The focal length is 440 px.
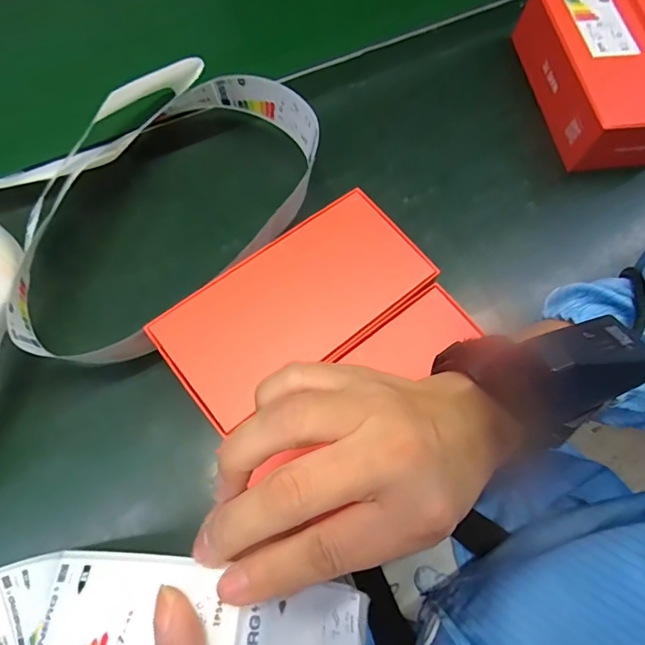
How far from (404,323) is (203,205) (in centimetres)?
20.8

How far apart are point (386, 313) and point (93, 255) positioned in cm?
24.2

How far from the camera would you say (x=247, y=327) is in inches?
11.57

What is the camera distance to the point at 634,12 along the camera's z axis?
41.3 cm

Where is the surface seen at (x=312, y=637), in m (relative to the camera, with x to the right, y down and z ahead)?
(-0.004, 0.134, 0.188)

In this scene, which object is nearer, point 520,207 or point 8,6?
point 520,207

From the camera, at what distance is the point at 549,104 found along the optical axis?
424mm

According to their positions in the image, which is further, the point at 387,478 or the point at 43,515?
the point at 43,515

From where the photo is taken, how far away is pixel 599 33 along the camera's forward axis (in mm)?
397

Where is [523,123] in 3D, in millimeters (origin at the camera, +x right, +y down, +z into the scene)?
(199, -196, 434)

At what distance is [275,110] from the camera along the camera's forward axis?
390 mm

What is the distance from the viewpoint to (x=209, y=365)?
281 mm

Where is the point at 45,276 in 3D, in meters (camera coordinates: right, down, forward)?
(-0.221, -0.037, 0.365)

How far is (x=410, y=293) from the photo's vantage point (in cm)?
30.5

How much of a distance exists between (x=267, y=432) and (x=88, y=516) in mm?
224

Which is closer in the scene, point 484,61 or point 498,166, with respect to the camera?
point 498,166

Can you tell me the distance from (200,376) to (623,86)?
0.43m

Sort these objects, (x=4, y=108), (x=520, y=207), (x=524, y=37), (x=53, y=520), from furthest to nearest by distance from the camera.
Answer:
(x=4, y=108)
(x=524, y=37)
(x=520, y=207)
(x=53, y=520)

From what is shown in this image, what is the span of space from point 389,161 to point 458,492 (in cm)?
33.3

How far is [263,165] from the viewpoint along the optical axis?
40.7cm

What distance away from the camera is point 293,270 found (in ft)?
1.01

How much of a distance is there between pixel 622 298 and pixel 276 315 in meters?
0.20

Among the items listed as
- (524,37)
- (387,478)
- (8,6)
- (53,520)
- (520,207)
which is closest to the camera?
(387,478)
